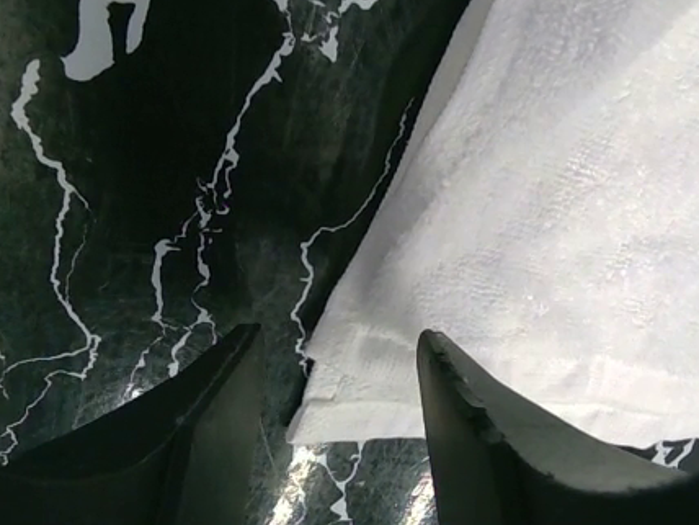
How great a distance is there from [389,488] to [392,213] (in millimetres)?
108

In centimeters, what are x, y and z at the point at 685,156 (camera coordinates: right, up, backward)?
(9.2, 2.9, -17.4)

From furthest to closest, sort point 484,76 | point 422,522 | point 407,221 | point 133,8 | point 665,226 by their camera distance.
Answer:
point 422,522 → point 665,226 → point 407,221 → point 484,76 → point 133,8

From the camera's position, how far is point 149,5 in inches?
4.48

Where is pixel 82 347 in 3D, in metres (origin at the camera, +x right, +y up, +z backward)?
(-0.062, -0.020, -0.146)

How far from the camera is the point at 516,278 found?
0.176 meters

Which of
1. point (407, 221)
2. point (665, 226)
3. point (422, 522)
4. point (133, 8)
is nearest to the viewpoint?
point (133, 8)

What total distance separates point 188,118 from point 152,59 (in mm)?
13

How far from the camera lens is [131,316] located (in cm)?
14.6

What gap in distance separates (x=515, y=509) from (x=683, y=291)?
162 millimetres

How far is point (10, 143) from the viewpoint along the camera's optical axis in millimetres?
118

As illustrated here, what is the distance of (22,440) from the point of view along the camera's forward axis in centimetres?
15.4

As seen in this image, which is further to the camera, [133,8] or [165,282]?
[165,282]

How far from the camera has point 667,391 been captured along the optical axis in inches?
9.15

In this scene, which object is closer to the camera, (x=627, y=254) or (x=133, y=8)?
(x=133, y=8)

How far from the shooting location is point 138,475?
0.066m

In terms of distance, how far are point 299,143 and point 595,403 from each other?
14.8 cm

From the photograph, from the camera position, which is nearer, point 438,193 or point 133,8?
point 133,8

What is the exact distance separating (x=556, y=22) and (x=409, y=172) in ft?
0.145

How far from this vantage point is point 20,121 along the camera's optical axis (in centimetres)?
11.7

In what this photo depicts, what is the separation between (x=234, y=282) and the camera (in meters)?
0.151

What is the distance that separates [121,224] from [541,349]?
130 mm

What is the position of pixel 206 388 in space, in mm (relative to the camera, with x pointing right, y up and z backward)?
(-23, -20, -103)
